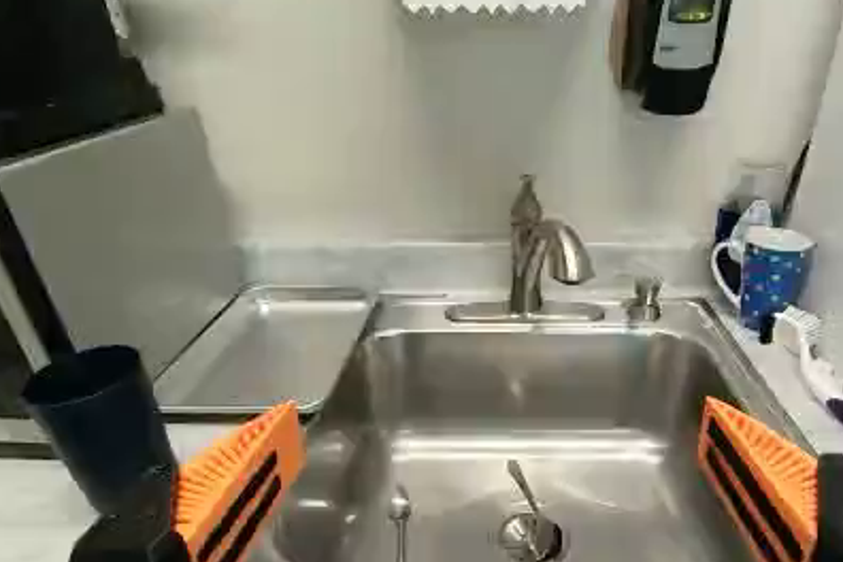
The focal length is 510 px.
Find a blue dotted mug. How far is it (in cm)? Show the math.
Location: (778, 254)
Opposite edges: (747, 234), (790, 302)
Span in the image = √((790 - 747)² + (302 - 234)²) = 80 px
Physical span ≈ 12.0 cm
Distance = focal length · physical span / span in the image = 510 · 12.0 / 80 = 76.5 cm
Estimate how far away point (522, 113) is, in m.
0.803
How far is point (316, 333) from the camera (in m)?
0.799
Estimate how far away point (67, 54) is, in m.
0.534
